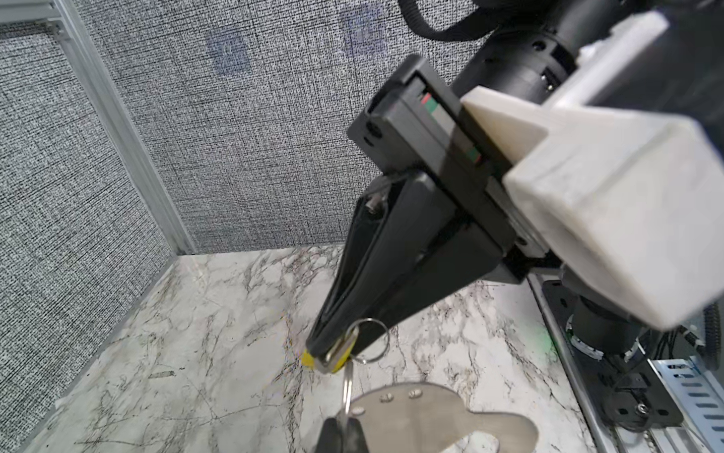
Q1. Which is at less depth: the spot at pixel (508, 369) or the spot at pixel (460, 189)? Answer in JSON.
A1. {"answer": "spot at pixel (460, 189)"}

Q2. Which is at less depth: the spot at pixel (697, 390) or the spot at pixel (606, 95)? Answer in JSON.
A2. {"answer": "spot at pixel (606, 95)"}

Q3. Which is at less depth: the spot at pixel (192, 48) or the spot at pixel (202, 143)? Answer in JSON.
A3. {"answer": "spot at pixel (192, 48)"}

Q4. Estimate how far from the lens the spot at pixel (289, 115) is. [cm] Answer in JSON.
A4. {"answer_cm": 63.6}

